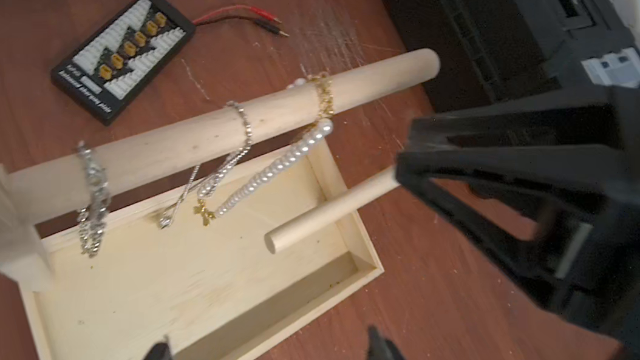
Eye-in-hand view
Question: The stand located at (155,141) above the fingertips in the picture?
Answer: Yes.

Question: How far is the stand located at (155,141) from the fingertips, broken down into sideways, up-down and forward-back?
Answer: 46 mm left, then 11 mm up, then 74 mm forward.

